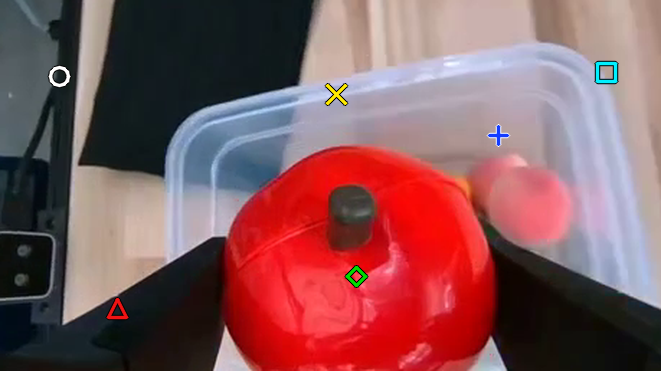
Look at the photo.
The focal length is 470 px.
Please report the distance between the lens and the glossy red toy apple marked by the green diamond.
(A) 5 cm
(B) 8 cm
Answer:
B
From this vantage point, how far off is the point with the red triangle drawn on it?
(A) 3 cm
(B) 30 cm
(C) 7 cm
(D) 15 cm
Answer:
C
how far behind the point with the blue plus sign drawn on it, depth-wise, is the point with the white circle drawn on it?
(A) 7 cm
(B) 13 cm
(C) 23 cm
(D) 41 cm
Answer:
B
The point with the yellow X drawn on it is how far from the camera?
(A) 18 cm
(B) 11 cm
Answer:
A
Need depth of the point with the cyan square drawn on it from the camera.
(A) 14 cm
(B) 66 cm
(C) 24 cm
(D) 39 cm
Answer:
C
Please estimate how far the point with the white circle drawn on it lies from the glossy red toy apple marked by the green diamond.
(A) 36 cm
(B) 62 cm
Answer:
A
